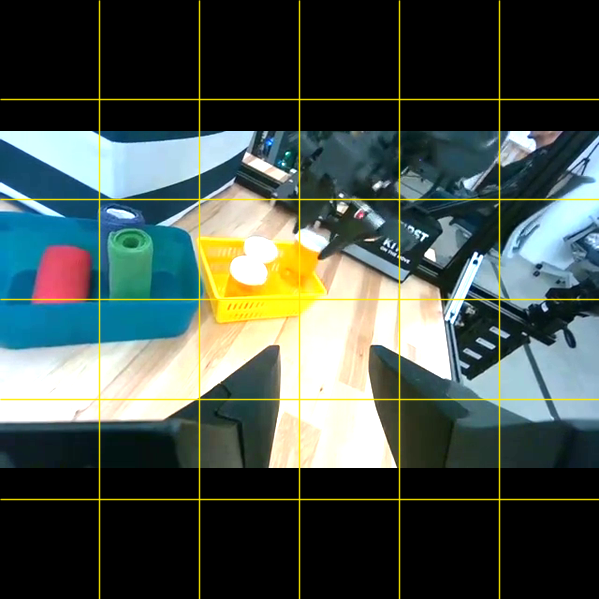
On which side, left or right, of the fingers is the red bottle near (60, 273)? Left.
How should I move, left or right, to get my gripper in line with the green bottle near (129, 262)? Left.
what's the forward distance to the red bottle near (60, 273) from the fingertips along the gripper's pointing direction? 19.5 cm.
